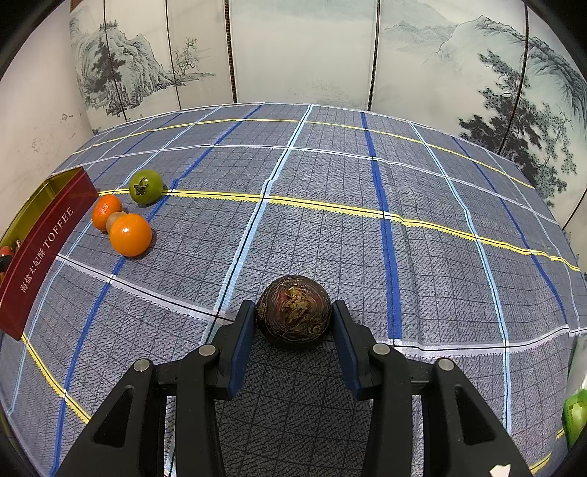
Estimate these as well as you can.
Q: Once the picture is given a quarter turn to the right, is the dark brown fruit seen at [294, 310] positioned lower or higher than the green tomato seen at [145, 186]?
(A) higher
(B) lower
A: (B) lower
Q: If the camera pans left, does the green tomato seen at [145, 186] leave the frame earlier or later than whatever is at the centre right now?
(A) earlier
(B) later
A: (B) later
